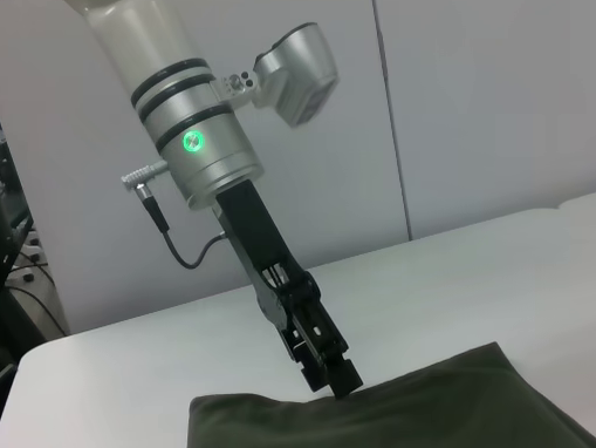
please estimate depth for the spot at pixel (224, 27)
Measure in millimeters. 729 millimeters
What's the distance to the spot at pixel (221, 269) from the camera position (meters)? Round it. 0.78 meters
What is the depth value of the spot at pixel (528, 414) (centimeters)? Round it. 42 centimeters
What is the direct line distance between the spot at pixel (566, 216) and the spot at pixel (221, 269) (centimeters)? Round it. 37 centimeters
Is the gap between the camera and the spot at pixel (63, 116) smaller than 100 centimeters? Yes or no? yes
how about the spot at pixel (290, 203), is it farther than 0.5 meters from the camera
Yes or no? yes
